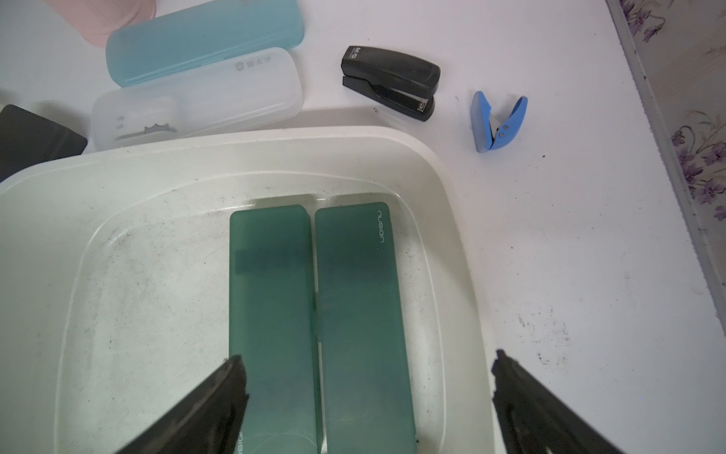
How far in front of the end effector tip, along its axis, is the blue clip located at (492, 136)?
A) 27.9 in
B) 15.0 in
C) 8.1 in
C)
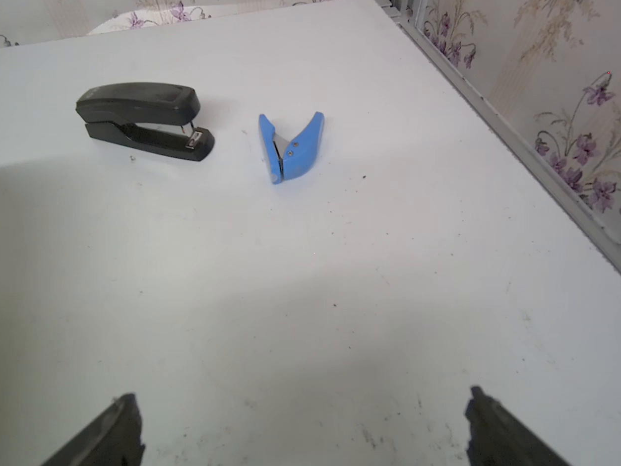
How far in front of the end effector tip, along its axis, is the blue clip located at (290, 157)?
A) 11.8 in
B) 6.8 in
B)
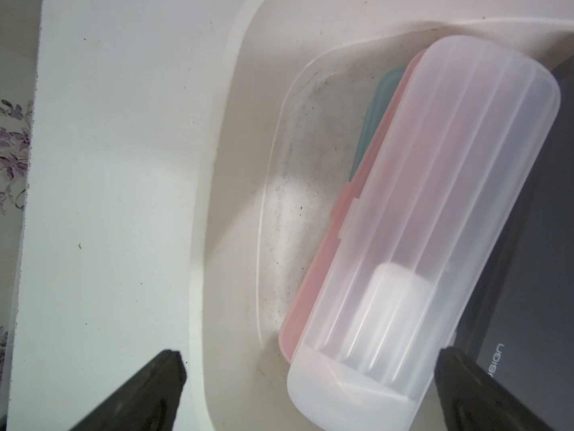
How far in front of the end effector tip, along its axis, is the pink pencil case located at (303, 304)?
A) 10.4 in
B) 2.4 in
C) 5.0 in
B)
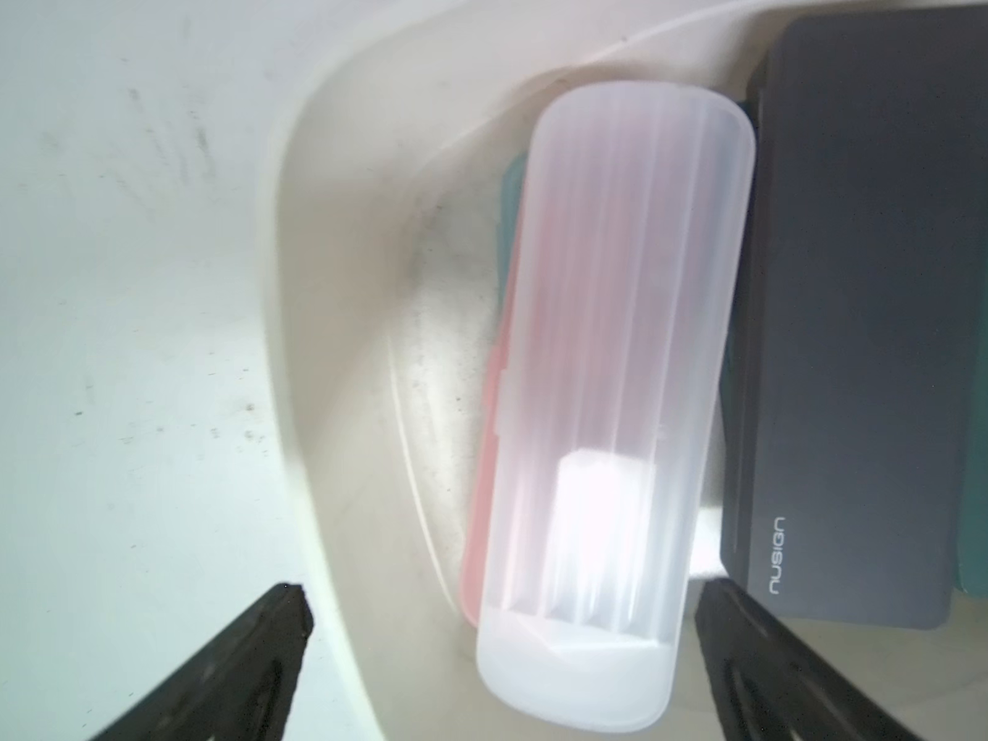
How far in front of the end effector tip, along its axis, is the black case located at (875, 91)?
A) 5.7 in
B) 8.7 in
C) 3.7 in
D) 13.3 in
C)
